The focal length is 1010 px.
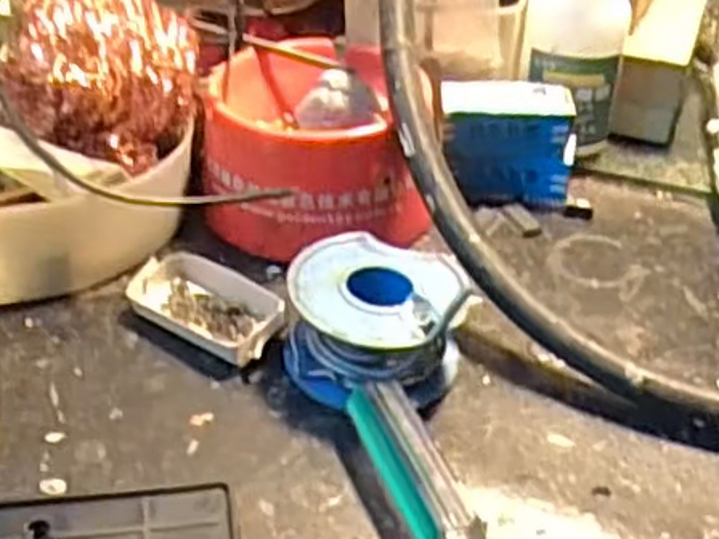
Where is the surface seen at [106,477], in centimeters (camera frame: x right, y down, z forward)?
(-6.7, 5.5, 26.7)

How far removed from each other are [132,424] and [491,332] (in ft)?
0.381

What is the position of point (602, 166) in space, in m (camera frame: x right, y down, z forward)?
(0.098, -0.042, 0.405)

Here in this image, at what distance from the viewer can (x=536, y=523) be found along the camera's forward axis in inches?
10.27

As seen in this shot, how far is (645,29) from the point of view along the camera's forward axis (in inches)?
16.40

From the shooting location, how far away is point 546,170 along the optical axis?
0.381m

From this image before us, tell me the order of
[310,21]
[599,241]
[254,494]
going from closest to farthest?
[254,494]
[599,241]
[310,21]

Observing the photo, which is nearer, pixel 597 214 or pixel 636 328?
pixel 636 328

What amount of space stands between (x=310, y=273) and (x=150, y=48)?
0.353 ft

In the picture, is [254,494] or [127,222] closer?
[254,494]

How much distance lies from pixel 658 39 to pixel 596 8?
5.5cm

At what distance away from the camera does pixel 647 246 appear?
368 millimetres

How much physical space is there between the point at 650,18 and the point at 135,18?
0.707 ft

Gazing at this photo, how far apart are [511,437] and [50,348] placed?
0.461ft

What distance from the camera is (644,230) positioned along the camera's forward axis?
376 millimetres

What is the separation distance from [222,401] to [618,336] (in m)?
0.129

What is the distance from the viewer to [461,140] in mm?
374

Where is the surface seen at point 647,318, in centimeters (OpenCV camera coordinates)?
(9.5, 1.6, 33.4)

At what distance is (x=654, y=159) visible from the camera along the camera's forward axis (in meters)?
0.408

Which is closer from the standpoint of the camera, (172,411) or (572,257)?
(172,411)

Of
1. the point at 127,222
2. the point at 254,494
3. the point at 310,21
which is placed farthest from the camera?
the point at 310,21

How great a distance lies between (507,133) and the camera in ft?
1.224

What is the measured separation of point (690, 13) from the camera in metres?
0.428
